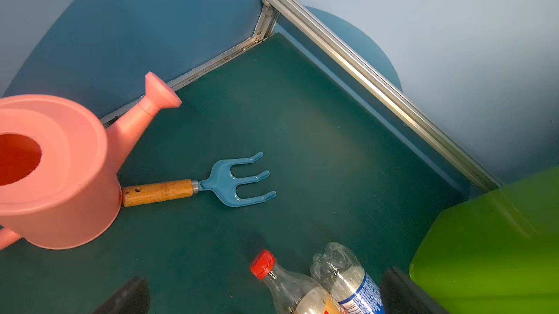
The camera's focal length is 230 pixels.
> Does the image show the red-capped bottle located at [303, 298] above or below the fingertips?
The red-capped bottle located at [303, 298] appears below the fingertips in the image.
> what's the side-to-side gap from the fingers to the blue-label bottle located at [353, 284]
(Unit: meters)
0.113 m right, more or less.
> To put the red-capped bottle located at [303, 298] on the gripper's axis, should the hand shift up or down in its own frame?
Move down.
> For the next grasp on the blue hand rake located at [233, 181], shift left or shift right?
Confirmed: left.
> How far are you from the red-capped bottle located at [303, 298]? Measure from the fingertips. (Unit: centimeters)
That's about 19.4 cm.
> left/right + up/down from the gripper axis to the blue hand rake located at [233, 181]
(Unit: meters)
It's 0.037 m left and 0.103 m down.
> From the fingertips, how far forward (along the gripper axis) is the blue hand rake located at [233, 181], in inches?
Around 8.5 in to go.
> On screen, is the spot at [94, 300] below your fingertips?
Yes.
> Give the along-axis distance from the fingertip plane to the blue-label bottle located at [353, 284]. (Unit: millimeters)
117 mm from the fingertips.
